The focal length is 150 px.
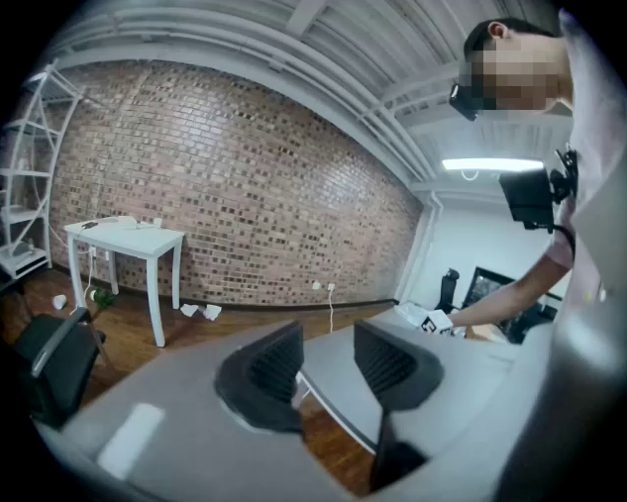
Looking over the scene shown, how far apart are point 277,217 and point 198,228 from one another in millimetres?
706

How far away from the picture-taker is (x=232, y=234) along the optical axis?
121.8cm

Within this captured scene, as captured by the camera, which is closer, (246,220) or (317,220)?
(246,220)

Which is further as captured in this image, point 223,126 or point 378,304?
point 378,304

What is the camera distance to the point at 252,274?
4.542ft

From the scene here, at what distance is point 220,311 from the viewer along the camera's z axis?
1.23m

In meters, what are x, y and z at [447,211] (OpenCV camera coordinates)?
(2.327, -0.689, 2.012)

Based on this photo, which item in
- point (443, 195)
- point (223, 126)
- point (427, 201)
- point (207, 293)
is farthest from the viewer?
point (427, 201)

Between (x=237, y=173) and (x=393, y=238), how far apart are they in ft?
7.50

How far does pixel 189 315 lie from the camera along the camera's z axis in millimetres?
1019

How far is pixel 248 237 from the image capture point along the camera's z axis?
128.7 centimetres

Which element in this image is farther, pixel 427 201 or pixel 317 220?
pixel 427 201

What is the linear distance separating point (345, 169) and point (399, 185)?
3.604 ft

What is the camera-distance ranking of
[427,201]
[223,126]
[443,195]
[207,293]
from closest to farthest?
[223,126], [207,293], [443,195], [427,201]

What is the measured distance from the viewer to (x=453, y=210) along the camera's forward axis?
1.92 metres

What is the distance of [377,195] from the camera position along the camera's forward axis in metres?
1.85

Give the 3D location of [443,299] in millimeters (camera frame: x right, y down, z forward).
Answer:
(1757, 672, 1582)

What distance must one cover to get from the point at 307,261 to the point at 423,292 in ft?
7.29

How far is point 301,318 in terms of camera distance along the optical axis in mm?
1565

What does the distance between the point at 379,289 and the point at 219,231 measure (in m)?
2.44

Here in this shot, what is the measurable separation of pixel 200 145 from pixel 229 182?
1.373 ft

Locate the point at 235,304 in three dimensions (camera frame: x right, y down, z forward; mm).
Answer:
(-775, 530, 1344)

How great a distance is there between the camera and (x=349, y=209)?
170.0 cm
